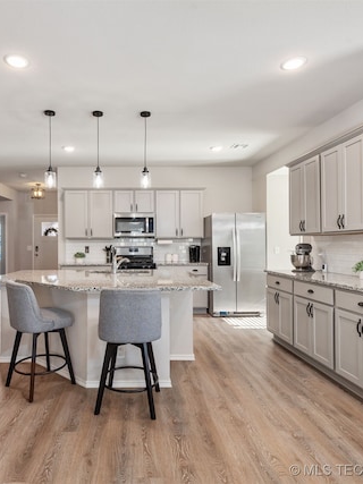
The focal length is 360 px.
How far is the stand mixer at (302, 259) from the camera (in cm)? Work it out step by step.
Opposite edges: (302, 242), (302, 271)
True size: about 34.2 cm
Size in the image = 271 - 242 = 29 px
Distance = focal length * true size / size in the image = 360 * 34.2 / 29 = 424.6 cm
